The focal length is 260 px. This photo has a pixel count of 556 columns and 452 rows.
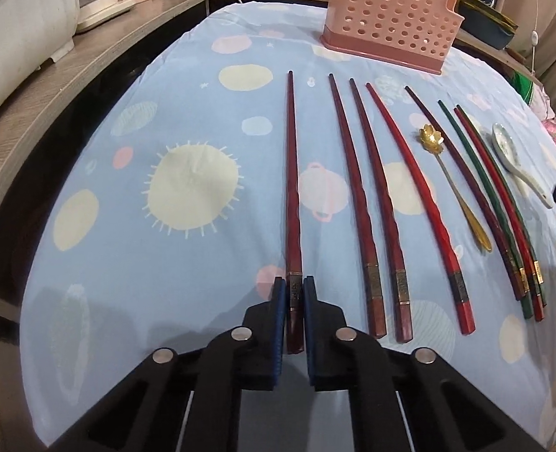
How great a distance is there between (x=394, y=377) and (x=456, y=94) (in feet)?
1.139

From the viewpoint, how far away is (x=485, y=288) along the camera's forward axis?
0.127m

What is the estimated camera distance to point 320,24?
319 mm

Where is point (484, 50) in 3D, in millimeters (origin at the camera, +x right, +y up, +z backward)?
(606, 520, -438)

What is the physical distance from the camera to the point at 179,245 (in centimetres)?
13.6

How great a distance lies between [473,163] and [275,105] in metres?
0.188

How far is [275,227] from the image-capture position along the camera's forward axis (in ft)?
0.471

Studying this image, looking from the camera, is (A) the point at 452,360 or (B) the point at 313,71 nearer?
(A) the point at 452,360

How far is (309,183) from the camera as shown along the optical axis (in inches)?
6.31

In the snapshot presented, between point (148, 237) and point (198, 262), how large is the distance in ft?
0.117

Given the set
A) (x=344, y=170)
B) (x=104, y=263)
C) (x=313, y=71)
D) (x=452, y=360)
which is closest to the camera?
(x=452, y=360)

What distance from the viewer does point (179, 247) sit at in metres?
0.135

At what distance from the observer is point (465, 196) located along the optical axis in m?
0.163

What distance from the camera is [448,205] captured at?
0.517 feet

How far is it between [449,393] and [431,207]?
0.132 metres

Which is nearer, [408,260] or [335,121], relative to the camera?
[408,260]

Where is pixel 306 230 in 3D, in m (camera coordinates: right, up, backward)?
(0.016, -0.002, -0.144)

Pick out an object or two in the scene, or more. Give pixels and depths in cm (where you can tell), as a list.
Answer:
- blue patterned tablecloth (126, 259): 13.0 cm
- wooden counter (84, 55)
